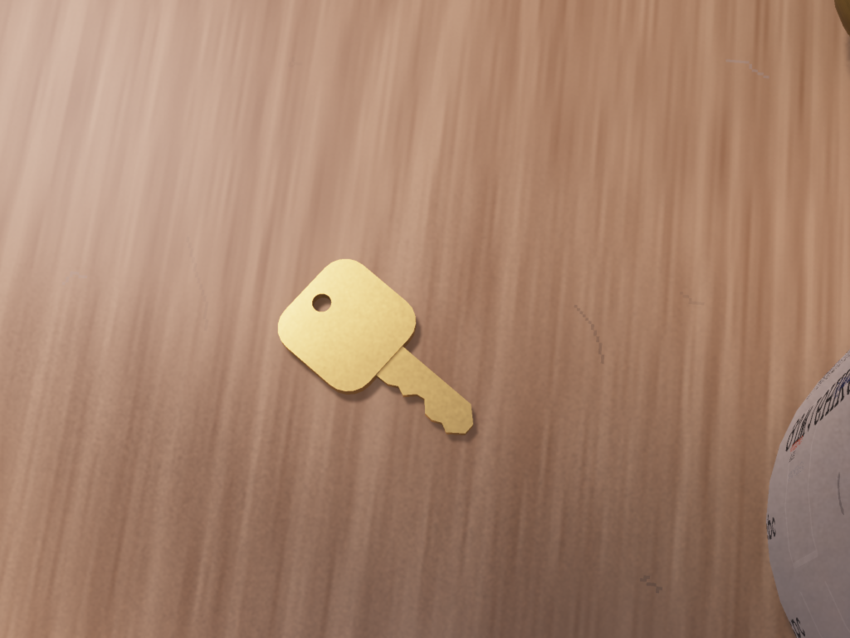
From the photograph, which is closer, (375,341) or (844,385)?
(844,385)

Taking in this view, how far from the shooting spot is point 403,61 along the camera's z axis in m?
0.295

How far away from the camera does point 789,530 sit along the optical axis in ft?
0.781

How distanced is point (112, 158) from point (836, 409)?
0.160m

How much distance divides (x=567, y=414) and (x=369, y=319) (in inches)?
1.74

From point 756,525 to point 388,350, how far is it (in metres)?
0.080

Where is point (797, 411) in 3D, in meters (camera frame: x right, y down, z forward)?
(0.072, 0.018, 0.261)

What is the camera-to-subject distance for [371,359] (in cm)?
27.2

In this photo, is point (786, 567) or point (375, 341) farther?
point (375, 341)

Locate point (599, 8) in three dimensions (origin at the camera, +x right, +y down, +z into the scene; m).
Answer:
(0.038, -0.068, 0.297)

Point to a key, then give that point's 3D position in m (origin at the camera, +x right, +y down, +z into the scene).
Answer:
(366, 341), at (-0.012, 0.005, 0.273)

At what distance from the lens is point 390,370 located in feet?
0.892

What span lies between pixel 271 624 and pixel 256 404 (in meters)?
0.044

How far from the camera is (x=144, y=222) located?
28.6 centimetres

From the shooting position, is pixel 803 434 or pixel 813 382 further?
pixel 813 382

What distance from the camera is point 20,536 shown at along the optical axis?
0.876ft

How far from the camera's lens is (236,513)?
0.267 m

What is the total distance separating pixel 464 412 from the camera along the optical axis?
0.882ft
